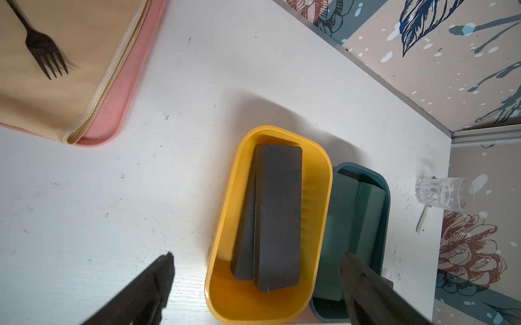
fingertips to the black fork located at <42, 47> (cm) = 31.5
